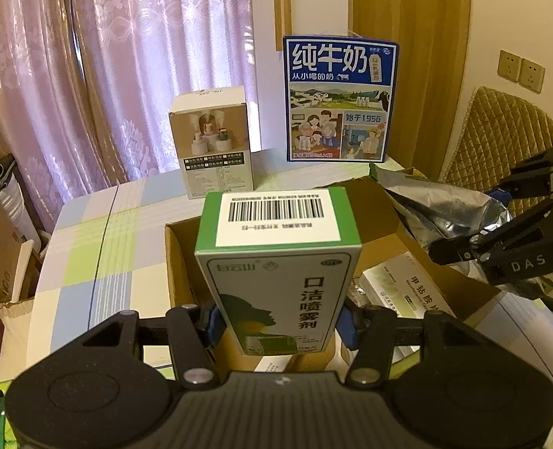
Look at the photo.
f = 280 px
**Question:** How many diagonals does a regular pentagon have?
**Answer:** A regular pentagon has five diagonals.

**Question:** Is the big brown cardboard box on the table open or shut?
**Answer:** It's open.

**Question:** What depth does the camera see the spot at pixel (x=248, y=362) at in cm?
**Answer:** It's roughly 30.0 cm from the lens.

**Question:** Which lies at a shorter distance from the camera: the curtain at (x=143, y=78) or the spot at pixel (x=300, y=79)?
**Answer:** Closer: the spot at pixel (x=300, y=79)

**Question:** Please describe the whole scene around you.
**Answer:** Black gripper fingers hold a green and white carton above a cardboard box with other packages in it, and a second black gripper at the right holds a silvery package. The box sits on a table with a striped surface, with a blue printed carton and a smaller brown and white box behind it. In the background there are a pale purple curtain, a yellowish wooden panel and wall sockets.

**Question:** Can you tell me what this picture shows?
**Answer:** Your black gripper is holding a green and white carton with Chinese writing over a cardboard box of items on a table, while another black robotic gripper holds a shiny silver package at the right.

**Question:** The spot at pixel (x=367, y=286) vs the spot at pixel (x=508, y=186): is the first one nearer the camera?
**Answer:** no

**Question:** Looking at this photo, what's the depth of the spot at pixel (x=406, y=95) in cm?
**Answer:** Close to 71.7 cm.

